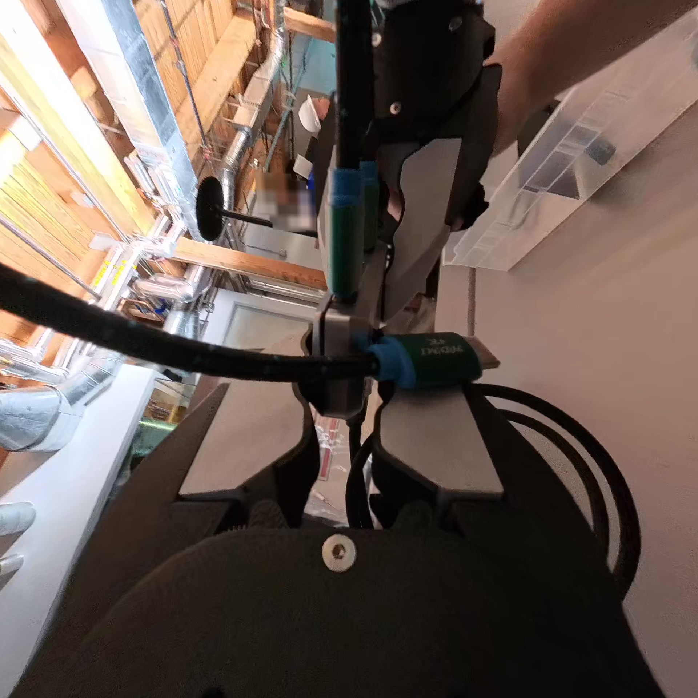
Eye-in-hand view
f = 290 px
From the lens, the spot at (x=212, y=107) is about 3891 mm away.
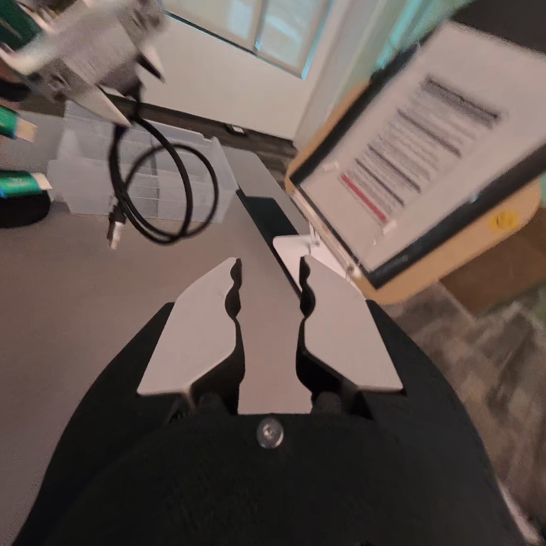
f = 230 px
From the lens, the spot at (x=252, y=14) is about 2245 mm away.
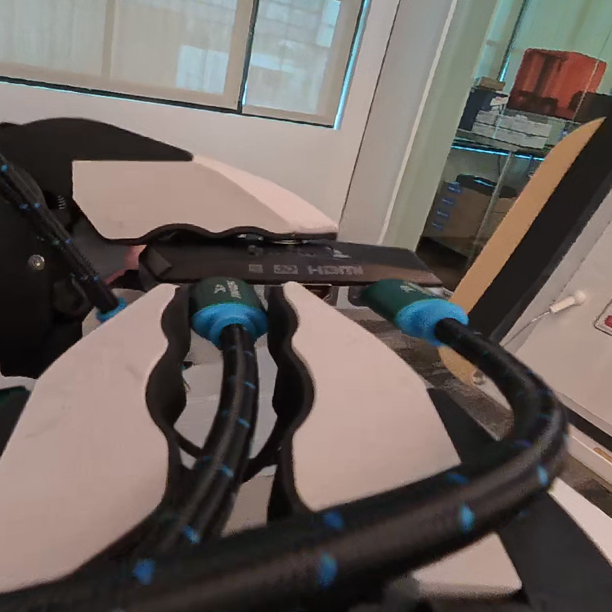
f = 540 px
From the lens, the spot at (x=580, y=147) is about 461 mm away.
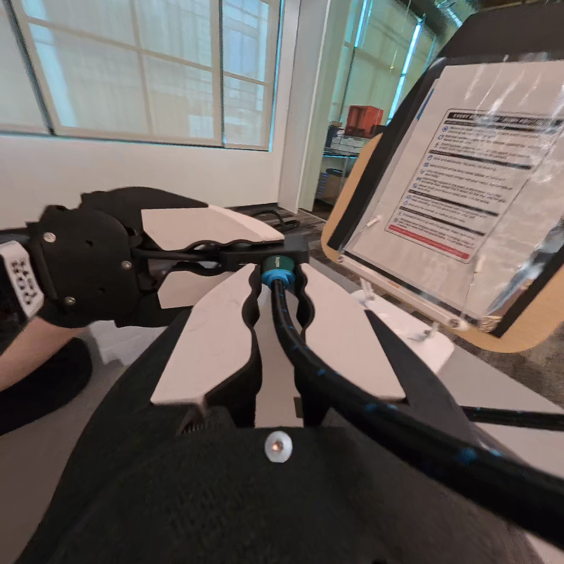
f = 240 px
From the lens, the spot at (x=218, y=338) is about 82 mm away.
